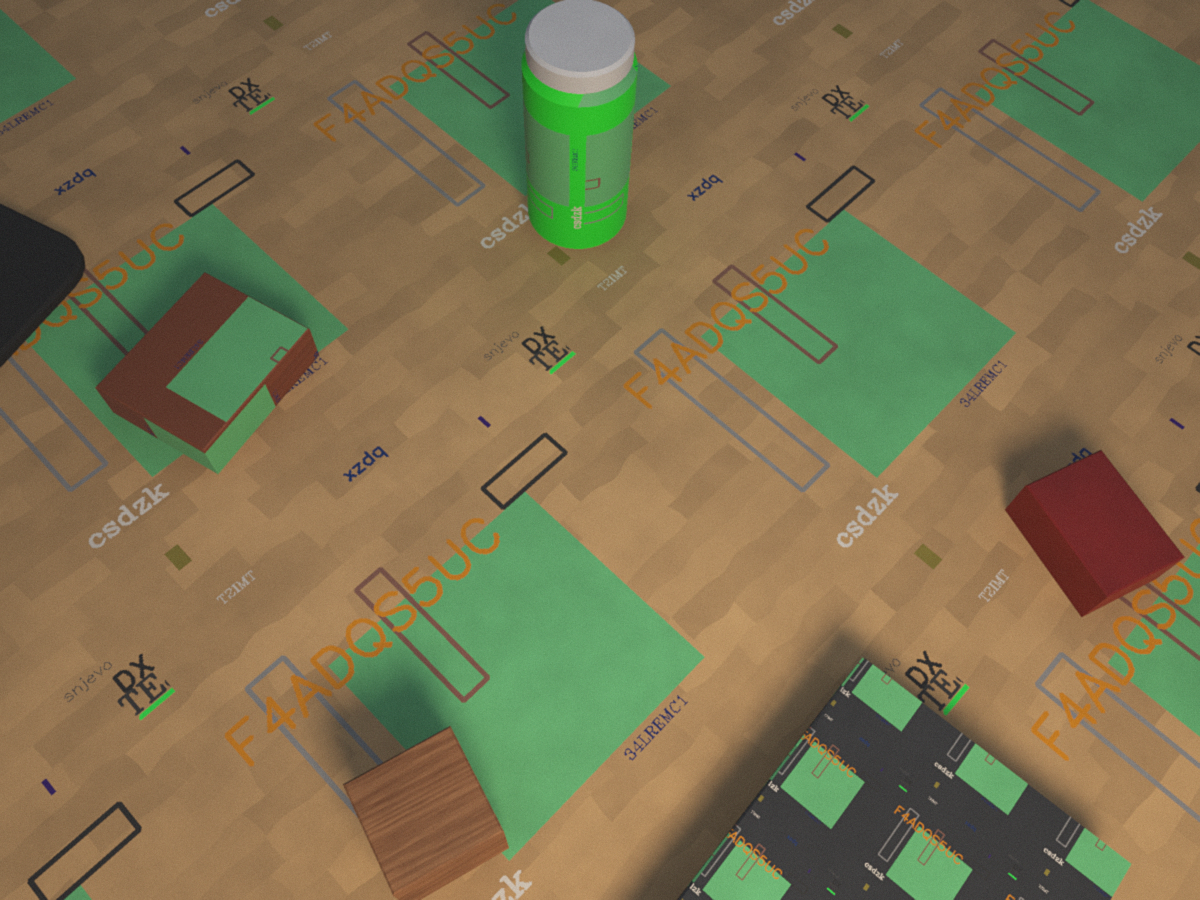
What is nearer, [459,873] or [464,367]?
[459,873]

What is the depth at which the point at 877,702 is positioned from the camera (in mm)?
530

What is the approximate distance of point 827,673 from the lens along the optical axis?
1.864ft

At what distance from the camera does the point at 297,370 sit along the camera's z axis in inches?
24.95

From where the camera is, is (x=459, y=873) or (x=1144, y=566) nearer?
(x=459, y=873)

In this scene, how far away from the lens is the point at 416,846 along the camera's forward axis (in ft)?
1.552

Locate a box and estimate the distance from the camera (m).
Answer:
[209,371], 0.608 m

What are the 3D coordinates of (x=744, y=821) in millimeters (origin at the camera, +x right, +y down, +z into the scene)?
(66, 171, 503)

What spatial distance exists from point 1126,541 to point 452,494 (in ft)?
1.180

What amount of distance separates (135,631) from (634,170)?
41.4 cm

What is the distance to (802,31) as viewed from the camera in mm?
788

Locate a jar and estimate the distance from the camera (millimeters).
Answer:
(578, 121), 587 millimeters

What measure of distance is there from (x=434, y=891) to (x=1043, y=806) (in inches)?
11.30

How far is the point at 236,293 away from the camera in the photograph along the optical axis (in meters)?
0.633

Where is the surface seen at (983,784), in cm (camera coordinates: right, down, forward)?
(18.0, 15.7, 51.4)

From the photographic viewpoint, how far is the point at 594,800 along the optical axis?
0.535 m

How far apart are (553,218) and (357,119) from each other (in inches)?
6.85

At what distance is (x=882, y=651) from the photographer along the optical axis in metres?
0.575

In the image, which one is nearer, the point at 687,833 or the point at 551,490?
the point at 687,833
